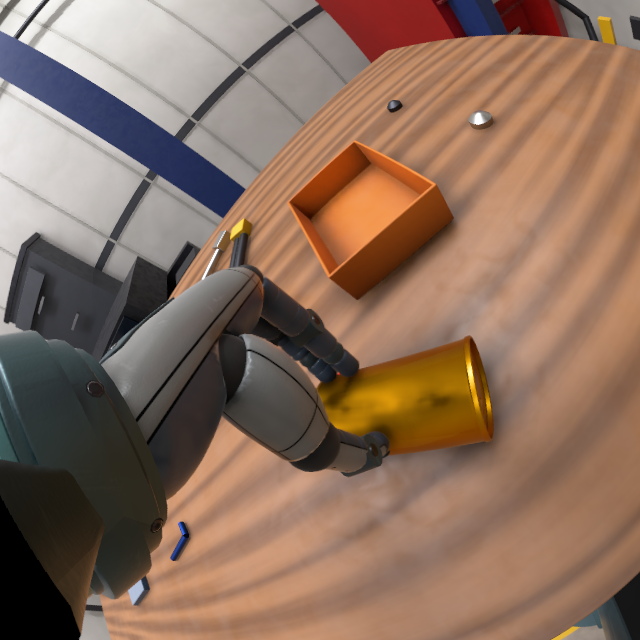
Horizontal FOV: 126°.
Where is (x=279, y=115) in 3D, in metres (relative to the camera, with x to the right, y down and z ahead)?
(-0.345, -1.744, 2.039)

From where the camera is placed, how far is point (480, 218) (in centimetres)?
21.4

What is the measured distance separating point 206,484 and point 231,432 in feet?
0.282

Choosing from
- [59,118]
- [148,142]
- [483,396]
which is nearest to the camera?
[483,396]

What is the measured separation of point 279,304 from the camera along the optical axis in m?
0.138

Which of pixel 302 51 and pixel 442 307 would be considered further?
pixel 302 51

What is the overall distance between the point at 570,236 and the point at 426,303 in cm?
13.2

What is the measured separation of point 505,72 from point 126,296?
5.876 feet

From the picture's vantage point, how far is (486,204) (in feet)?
0.702

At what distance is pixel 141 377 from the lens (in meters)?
0.055

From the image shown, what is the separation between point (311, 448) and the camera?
3.63 inches

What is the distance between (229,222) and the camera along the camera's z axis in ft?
1.994

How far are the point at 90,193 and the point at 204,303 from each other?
2612 mm

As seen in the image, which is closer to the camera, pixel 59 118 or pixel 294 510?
pixel 294 510

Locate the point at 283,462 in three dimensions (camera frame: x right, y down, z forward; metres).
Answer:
(-0.034, 0.134, 0.249)

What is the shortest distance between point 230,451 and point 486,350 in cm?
28.5

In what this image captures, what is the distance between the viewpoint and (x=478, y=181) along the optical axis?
0.745 ft

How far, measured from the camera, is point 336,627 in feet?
0.459

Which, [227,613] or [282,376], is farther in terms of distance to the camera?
[227,613]

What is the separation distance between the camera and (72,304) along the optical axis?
5.902ft

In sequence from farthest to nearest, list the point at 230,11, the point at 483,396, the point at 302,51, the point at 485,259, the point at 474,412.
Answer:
the point at 302,51
the point at 230,11
the point at 485,259
the point at 483,396
the point at 474,412

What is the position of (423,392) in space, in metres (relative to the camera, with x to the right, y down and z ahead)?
(0.052, 0.036, 0.136)

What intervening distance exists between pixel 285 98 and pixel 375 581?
277.8 cm
